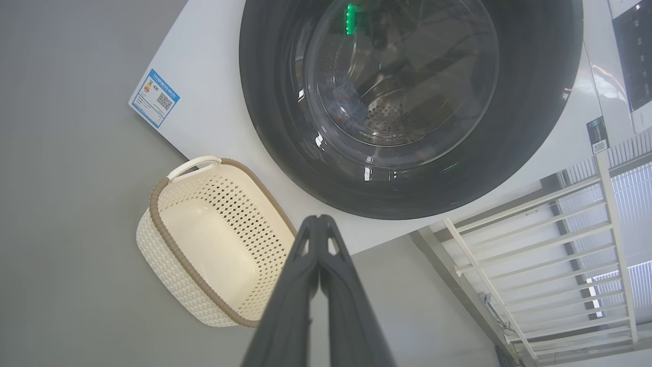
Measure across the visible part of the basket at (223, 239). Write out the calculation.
Actual size ≈ 24.0 cm
Opposite edges: (167, 287), (273, 199)
Size in the image = √((273 − 167)² + (287 − 199)²) = 138 px
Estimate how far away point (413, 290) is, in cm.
120.8
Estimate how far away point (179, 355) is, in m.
0.384
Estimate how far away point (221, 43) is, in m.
0.408
